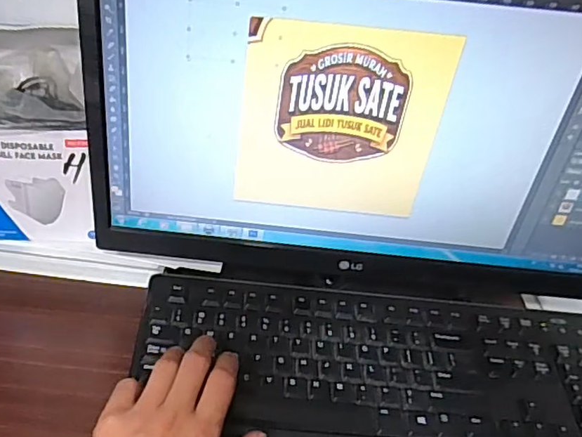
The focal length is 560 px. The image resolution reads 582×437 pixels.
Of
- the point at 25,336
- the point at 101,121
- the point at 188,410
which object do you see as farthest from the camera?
the point at 25,336

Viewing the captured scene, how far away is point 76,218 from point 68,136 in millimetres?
82

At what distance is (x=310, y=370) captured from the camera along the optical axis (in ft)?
1.511

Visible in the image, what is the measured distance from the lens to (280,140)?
41.8 centimetres

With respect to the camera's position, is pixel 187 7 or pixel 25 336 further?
pixel 25 336

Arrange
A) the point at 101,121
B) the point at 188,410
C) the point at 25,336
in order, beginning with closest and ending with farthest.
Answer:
the point at 188,410
the point at 101,121
the point at 25,336

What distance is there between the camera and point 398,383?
0.466 m

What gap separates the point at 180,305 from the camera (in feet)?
1.592

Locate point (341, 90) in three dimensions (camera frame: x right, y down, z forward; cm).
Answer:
(3.4, -8.9, 40.0)

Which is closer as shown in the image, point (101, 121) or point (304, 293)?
point (101, 121)

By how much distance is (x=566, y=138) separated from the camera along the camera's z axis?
0.424m

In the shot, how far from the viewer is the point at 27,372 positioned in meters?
0.452

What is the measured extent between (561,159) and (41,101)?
38.8cm

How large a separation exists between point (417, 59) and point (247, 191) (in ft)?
0.501

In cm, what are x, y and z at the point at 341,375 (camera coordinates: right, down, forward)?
(4.0, 13.0, 46.2)

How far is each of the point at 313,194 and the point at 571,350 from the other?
27.7 cm

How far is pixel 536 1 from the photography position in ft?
1.219

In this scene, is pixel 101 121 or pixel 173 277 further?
pixel 173 277

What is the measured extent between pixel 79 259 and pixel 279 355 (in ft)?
0.706

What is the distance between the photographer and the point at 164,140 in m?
0.417

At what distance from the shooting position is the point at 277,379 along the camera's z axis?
1.475ft

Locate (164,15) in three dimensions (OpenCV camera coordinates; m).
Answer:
(-0.084, -0.134, 0.365)

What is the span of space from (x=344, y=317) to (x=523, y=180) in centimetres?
18.3
